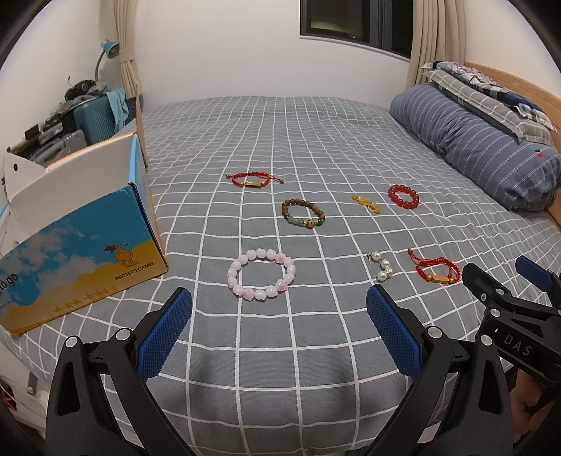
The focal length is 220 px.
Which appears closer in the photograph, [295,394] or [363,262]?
[295,394]

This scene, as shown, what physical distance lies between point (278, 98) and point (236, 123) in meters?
0.40

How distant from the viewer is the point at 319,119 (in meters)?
0.84

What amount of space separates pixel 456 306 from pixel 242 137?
26.58 inches

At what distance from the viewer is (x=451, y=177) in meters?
0.49

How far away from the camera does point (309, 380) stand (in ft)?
0.47

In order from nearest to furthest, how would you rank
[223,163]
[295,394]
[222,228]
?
[295,394] < [222,228] < [223,163]

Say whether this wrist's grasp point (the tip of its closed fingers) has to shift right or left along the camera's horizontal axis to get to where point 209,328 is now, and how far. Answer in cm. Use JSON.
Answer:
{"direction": "left", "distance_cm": 6.5}

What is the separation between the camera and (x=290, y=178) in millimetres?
402

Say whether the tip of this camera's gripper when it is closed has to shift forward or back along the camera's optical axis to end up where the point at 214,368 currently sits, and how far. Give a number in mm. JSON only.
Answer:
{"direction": "forward", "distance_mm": 19}

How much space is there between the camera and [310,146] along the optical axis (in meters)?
0.59

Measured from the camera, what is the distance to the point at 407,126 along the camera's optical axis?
0.84 meters

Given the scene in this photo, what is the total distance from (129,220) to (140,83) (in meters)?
1.32

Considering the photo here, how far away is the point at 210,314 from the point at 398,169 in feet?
1.76

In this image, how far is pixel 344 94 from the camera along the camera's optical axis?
1038mm

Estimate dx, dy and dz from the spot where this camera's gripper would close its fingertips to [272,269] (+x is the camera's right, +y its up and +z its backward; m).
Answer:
(-0.007, -0.010, -0.109)

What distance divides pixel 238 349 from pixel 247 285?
0.07 meters

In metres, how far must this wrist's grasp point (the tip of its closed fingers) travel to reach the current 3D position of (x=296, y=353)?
0.08

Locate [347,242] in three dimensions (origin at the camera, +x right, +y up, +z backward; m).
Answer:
(0.088, -0.016, -0.268)

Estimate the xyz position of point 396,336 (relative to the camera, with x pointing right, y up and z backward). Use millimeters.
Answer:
(49, -44, -72)

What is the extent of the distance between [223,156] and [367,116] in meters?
0.81

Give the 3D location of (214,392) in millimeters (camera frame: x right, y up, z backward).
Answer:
(-52, -131, -133)

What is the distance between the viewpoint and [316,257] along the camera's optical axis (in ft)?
0.82

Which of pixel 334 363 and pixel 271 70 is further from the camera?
pixel 271 70

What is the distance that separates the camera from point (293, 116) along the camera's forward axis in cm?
85.0

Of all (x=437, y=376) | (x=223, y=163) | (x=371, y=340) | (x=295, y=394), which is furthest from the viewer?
(x=223, y=163)

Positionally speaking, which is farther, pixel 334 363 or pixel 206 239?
pixel 206 239
